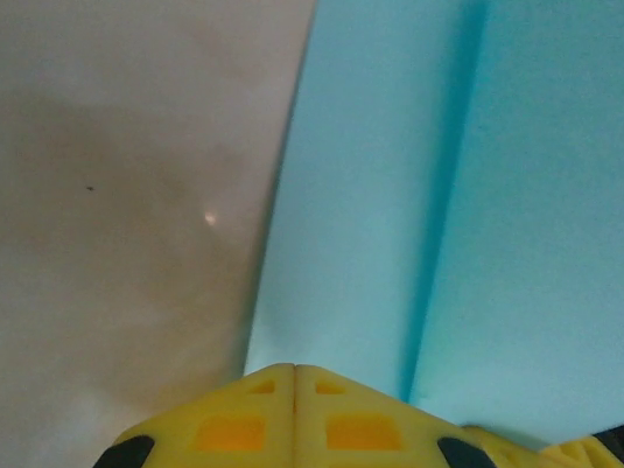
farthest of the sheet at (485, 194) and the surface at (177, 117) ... sheet at (485, 194)
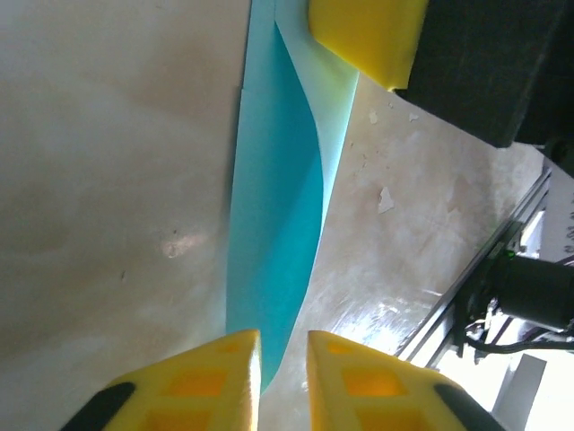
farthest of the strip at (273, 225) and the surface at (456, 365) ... surface at (456, 365)
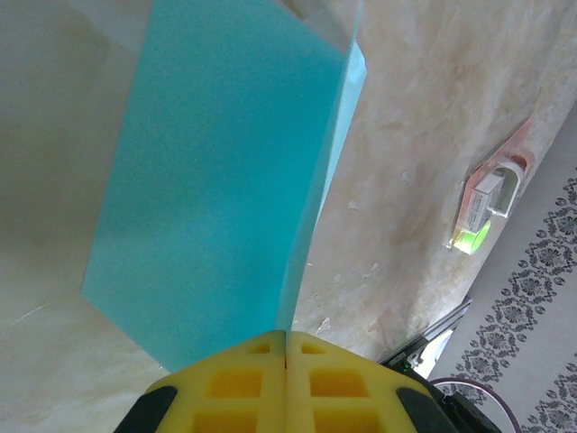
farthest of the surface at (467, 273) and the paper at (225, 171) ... surface at (467, 273)
